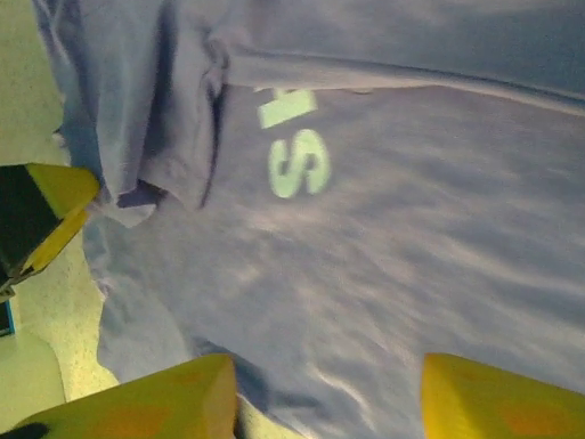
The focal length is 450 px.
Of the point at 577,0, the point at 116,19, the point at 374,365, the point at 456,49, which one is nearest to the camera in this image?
the point at 577,0

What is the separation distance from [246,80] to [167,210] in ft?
0.349

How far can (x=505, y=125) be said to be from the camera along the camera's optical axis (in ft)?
0.426

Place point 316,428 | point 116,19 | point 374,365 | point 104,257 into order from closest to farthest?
point 374,365 < point 316,428 < point 116,19 < point 104,257

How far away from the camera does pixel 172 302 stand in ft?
0.955

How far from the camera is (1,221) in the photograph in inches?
9.21

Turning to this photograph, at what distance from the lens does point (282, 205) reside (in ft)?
0.668

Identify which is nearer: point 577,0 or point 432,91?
point 577,0

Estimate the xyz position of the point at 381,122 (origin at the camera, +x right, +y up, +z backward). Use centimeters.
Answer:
(3.2, 3.5, -16.0)

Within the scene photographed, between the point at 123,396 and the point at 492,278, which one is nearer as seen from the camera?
the point at 123,396

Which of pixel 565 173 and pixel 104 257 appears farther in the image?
pixel 104 257

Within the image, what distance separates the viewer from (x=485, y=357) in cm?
14.8

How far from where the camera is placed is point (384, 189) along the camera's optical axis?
0.536 feet

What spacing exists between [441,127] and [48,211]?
0.208 m

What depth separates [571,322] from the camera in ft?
0.414

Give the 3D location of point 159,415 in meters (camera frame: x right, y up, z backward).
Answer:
(-0.020, -0.030, -0.070)

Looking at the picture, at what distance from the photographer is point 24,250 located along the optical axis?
237 millimetres

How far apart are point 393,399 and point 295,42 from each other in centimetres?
15.1

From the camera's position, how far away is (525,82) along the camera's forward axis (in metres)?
0.122

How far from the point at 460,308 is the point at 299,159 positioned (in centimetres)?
8.8

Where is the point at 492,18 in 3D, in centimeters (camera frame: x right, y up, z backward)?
(5.9, 6.0, -12.7)

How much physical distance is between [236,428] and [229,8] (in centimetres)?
22.8

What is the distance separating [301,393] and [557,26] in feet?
0.603
